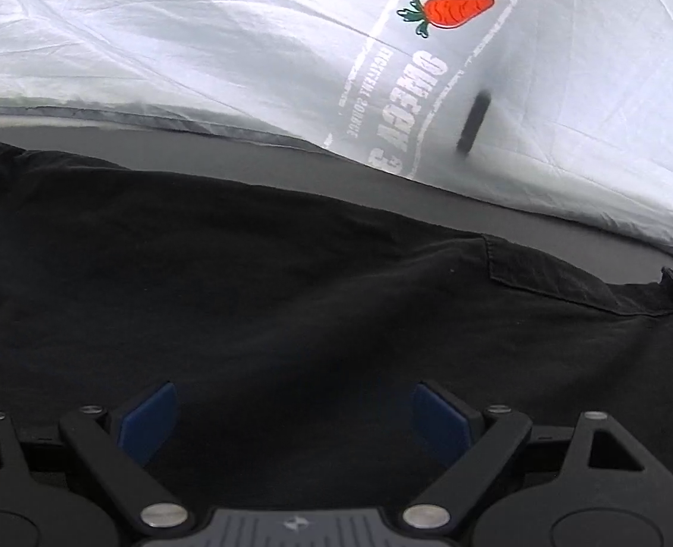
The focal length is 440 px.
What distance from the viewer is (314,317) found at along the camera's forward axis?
20.5 centimetres

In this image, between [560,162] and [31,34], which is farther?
[560,162]

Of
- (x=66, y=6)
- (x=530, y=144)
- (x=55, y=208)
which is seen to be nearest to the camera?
(x=55, y=208)

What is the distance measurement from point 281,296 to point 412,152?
0.211 meters

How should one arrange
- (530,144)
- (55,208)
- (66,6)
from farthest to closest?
(530,144), (66,6), (55,208)

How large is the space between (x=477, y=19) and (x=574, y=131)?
141 millimetres

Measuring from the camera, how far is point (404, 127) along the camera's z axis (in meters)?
0.360

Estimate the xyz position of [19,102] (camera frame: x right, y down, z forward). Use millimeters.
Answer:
(-309, -174, 334)

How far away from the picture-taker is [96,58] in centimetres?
31.2

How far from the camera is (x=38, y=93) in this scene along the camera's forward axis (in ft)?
1.085

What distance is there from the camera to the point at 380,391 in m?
0.191

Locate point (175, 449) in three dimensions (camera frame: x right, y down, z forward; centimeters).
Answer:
(-6.3, 7.0, 15.8)

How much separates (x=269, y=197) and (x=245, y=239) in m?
0.033

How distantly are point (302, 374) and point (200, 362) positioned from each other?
45 mm

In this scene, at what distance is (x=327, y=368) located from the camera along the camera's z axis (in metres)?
0.190

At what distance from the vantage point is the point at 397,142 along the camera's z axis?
1.193 feet

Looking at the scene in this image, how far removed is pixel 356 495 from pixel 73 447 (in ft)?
0.389

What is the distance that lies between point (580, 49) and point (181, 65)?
0.330m

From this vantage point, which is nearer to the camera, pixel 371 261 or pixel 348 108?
pixel 371 261

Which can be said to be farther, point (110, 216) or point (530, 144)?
point (530, 144)

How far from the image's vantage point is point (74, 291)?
203 mm

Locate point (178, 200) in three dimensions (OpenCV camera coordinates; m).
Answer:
(-0.092, -0.043, 0.247)

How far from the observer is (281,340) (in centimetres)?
19.5
